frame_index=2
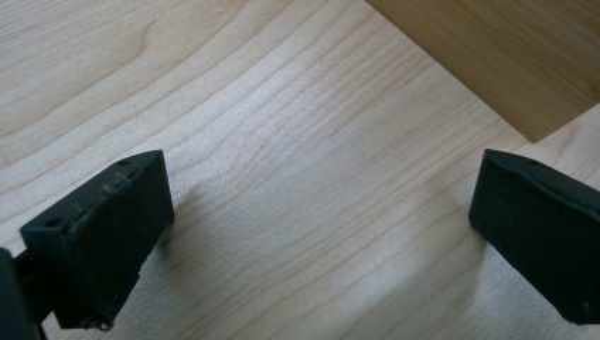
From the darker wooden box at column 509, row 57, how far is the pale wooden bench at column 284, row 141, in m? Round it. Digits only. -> 0.08
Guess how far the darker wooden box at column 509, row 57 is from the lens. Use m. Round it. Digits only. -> 0.09
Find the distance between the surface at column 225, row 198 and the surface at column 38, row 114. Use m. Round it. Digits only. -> 0.07
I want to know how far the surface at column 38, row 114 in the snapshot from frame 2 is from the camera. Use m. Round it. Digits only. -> 0.11
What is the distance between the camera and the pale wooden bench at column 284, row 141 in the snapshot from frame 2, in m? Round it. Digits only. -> 0.10
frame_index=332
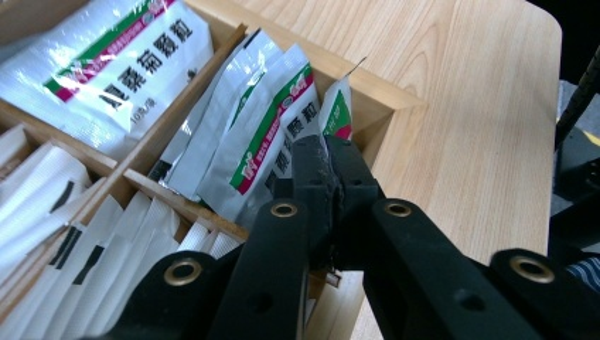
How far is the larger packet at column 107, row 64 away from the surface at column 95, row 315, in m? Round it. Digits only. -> 0.08
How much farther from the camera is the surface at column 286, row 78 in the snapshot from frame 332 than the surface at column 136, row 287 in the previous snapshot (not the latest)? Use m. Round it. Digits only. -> 0.03
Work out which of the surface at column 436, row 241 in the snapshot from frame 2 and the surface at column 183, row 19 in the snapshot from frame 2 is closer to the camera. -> surface at column 436, row 241 in the snapshot from frame 2
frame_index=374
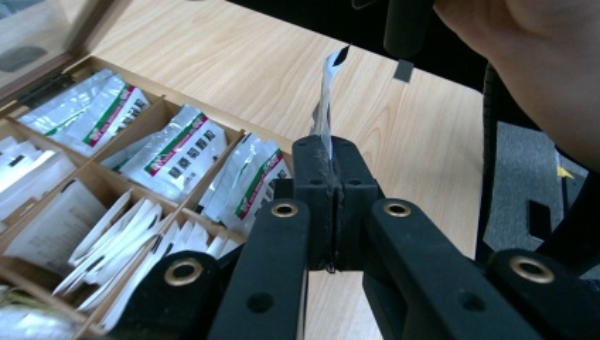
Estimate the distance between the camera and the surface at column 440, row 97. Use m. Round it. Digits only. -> 0.39
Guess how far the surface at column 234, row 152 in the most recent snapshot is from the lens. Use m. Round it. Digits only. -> 0.20
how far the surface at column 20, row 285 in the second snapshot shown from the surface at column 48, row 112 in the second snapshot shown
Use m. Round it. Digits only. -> 0.05
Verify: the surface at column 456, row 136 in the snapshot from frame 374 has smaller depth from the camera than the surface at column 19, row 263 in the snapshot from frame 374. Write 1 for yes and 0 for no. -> 0
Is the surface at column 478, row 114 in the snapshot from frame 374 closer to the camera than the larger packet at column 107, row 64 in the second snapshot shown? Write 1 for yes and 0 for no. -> 0
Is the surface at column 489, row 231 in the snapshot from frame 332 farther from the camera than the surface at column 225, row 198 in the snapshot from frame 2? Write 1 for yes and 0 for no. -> 1
